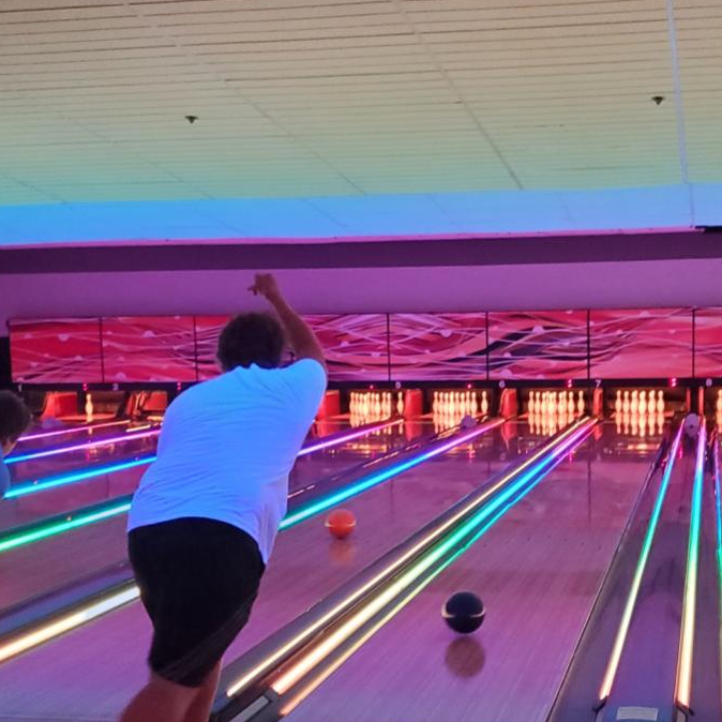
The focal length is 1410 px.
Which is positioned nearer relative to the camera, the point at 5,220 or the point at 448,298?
the point at 5,220

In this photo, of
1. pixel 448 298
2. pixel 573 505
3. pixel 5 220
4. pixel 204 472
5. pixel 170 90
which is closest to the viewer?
pixel 204 472

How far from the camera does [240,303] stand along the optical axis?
14.9 metres

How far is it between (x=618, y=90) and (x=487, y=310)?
27.3 feet

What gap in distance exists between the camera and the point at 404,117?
646cm

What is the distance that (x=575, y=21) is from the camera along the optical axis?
189 inches

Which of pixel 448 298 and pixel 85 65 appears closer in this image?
pixel 85 65

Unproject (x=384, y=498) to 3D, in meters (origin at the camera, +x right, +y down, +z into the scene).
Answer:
(0.13, 0.81, 8.29)

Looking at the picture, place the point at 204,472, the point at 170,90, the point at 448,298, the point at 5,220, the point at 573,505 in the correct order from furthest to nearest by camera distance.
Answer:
the point at 448,298 → the point at 5,220 → the point at 573,505 → the point at 170,90 → the point at 204,472

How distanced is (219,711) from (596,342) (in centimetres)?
1075

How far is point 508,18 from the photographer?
15.5ft

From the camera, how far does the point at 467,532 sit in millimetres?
7042

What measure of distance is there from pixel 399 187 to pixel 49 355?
695 cm

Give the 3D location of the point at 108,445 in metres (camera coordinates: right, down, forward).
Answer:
(-2.15, 0.72, 11.95)

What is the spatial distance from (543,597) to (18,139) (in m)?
3.40

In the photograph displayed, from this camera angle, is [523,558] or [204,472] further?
[523,558]

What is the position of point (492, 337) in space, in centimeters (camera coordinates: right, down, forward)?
(129, -22, 1414)

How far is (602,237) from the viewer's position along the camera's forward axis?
46.3 feet

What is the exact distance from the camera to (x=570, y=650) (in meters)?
4.48

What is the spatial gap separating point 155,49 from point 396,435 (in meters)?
7.76

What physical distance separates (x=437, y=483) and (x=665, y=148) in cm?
253

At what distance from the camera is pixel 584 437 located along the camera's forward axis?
12.0 m

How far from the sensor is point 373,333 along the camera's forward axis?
1436 cm
